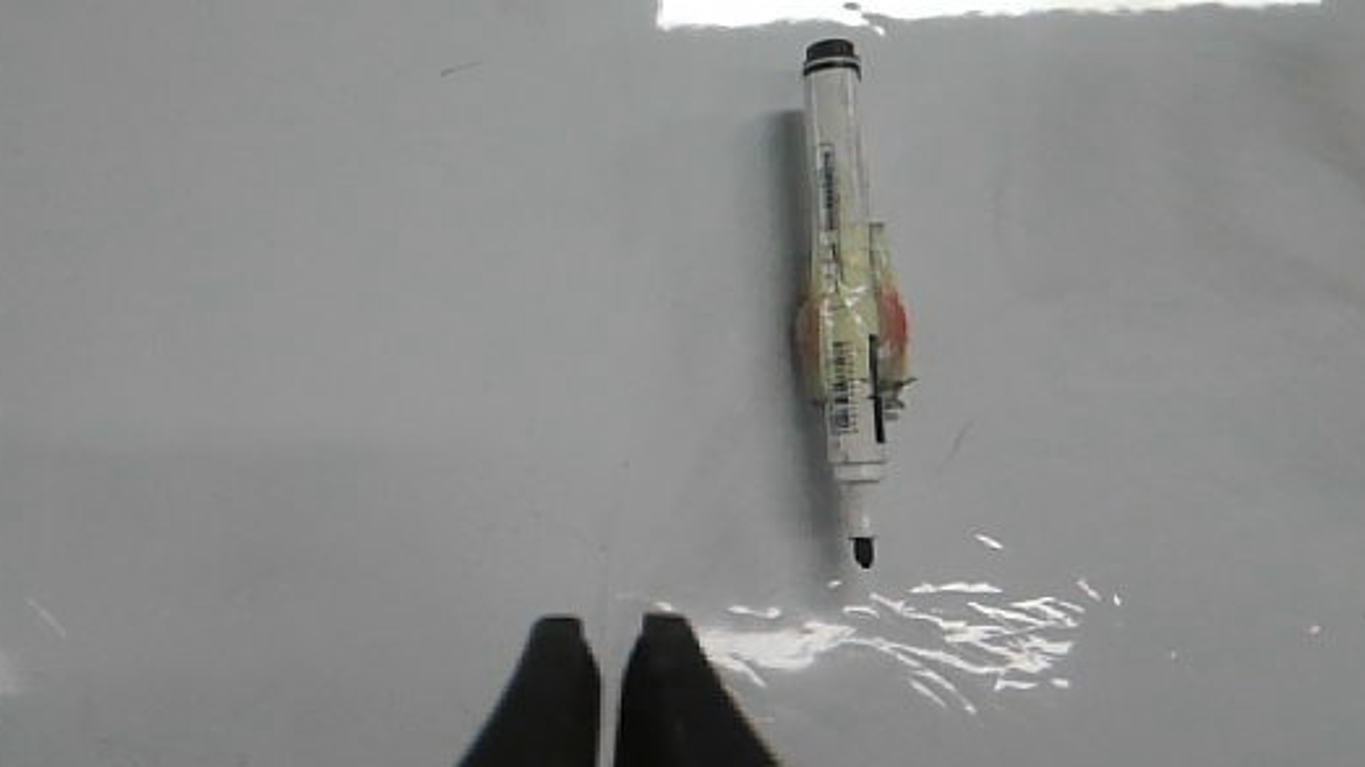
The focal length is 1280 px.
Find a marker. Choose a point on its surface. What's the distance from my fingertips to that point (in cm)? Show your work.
Where the fingertips would meet: pixel (605, 709), depth ≈ 11.6 cm
Marker: pixel (854, 330), depth ≈ 32.5 cm
Forward = object depth − fingertip depth = 32.5 − 11.6 = 20.9 cm
Right of the fingertips ≈ 6.2 cm
Down from the fingertips ≈ -3.7 cm
Straight-line distance = √(forward² + right² + down²) = √(20.9² + 6.2² + (-3.7)²) = 22.1 cm
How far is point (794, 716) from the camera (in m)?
0.334
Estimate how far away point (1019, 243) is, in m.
0.359
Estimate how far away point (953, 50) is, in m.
0.368
